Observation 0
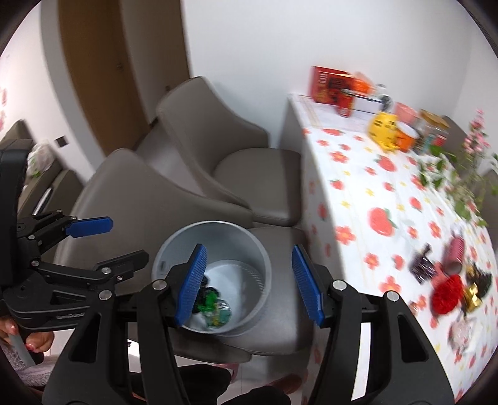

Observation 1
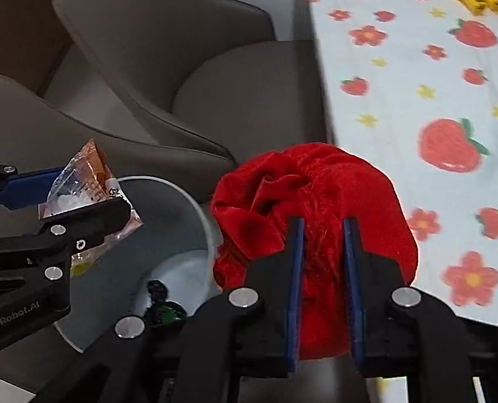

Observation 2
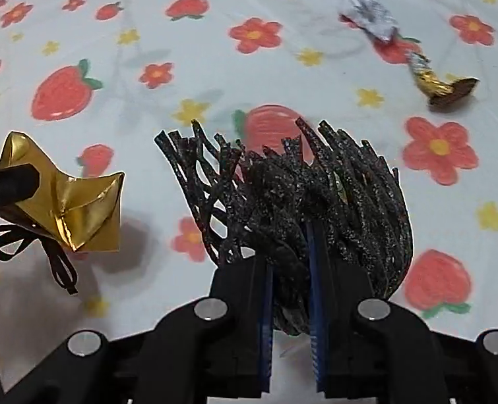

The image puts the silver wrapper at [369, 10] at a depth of 36 centimetres.
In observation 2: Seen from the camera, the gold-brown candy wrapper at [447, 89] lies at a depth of 30 centimetres.
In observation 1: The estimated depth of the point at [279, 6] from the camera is 94 centimetres.
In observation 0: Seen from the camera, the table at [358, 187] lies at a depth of 43 centimetres.
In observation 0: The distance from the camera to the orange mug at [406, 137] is 49 centimetres.
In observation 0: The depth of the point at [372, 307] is 6 centimetres.
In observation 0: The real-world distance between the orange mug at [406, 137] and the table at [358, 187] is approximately 36 centimetres.
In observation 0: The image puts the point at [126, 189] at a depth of 36 centimetres.
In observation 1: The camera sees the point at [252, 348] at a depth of 8 centimetres.
